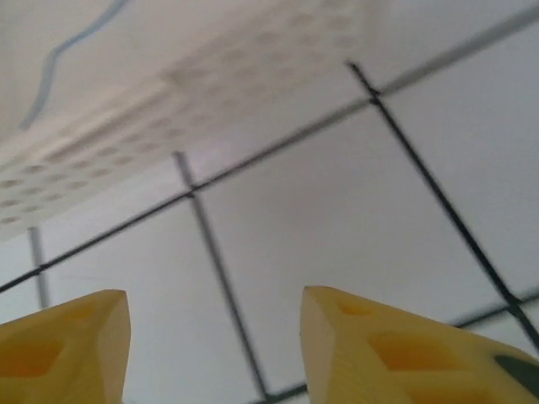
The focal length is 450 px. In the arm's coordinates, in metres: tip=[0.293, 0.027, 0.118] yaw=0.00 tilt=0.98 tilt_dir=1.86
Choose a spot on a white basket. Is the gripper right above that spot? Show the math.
White basket: pixel (264, 5)
Where the gripper would land: (321, 337)
Offset right in the picture ≈ 0.010 m, after correcting for the viewing angle (in raw pixels, the point is left of the landing spot)
Offset up in the picture ≈ 0.102 m
Picture right, in the arm's axes = (cos(yaw), sin(yaw)) = (cos(0.00), sin(0.00)) = (1.000, 0.000)
Picture up, in the arm's axes = (-sin(yaw), cos(yaw)) = (0.000, 1.000)
Move = offset right × picture right + offset up × picture up = 0.010 × (1.000, 0.000) + 0.102 × (0.000, 1.000) = (0.010, 0.102) m
Target = tip + move = (0.293, 0.027) + (0.010, 0.102) = (0.303, 0.129) m
Distance to move = √(0.010² + 0.102²) = 0.102 m
Lined up (within 0.02 m)? 0.102 ≥ 0.02, so no
